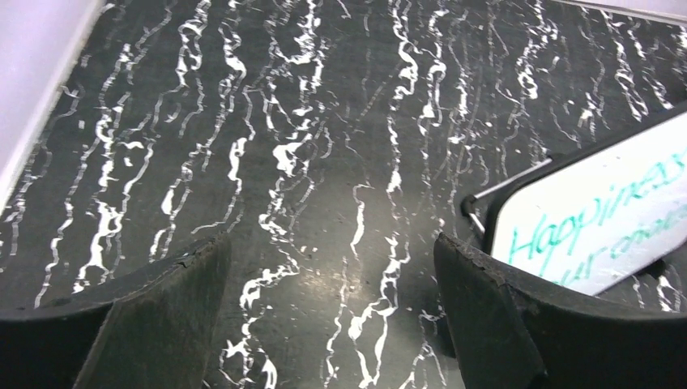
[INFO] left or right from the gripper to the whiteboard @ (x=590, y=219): right
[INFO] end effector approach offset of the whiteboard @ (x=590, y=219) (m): 0.07
